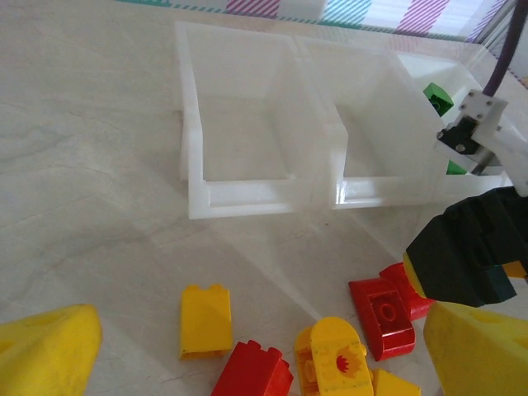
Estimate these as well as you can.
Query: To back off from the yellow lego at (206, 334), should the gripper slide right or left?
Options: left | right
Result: right
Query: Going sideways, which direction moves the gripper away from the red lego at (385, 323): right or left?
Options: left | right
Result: left
